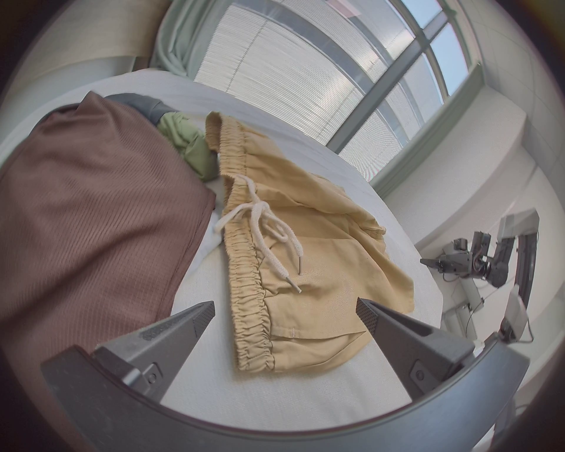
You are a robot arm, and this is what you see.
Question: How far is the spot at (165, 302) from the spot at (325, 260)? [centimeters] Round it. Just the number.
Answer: 19

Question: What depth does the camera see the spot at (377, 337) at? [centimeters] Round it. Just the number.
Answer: 6

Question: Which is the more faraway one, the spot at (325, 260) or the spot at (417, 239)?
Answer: spot at (417, 239)

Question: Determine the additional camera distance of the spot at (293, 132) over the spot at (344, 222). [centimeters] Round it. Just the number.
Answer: 56

